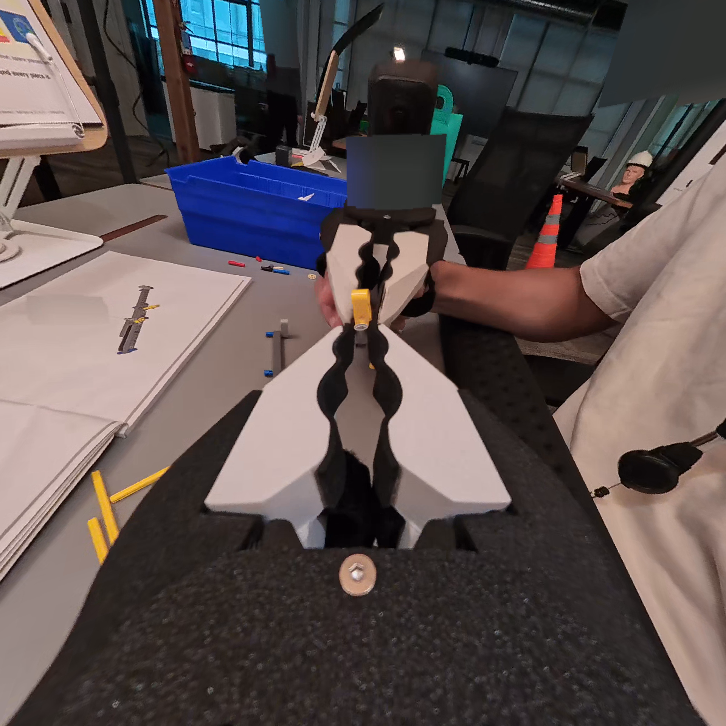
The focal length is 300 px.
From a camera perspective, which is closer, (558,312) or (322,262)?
(322,262)

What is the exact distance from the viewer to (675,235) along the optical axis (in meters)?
0.296

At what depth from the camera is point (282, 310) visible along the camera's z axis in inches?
15.26

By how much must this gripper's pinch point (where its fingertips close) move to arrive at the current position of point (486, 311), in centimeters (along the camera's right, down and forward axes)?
(15.4, -5.0, 22.5)

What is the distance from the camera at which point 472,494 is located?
0.066 metres

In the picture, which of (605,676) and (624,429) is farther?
(624,429)

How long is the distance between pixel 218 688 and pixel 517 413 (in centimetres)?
29.6

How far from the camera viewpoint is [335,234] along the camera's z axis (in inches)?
8.48

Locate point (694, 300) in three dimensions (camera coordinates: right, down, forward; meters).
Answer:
(0.270, -0.051, 0.248)

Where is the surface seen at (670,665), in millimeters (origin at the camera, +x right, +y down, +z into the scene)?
(156, 153, 154)

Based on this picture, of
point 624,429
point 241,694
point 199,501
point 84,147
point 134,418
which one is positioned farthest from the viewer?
point 84,147

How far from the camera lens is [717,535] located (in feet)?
0.611

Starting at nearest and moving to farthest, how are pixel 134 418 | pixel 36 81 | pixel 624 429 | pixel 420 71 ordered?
1. pixel 420 71
2. pixel 134 418
3. pixel 624 429
4. pixel 36 81

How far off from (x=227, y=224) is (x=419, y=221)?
35.3 centimetres

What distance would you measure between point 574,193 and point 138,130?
6.188 metres

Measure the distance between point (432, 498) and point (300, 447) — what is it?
0.111 ft

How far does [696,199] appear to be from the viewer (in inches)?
11.17

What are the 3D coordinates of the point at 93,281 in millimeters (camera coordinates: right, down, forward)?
(-318, -97, 360)

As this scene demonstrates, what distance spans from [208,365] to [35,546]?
0.163 metres

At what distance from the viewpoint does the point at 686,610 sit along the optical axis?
7.55 inches

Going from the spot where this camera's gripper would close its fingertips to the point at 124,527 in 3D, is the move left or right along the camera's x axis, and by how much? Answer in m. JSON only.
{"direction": "left", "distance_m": 0.047}

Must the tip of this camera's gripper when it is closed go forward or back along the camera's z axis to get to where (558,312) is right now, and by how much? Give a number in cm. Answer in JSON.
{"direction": "forward", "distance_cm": 22.2}

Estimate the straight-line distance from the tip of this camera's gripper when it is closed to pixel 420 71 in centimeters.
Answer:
17.2

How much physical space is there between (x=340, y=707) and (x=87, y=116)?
58.6 cm

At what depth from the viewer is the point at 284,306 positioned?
0.396 metres

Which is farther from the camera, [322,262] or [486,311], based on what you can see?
[486,311]

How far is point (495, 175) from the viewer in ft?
3.888
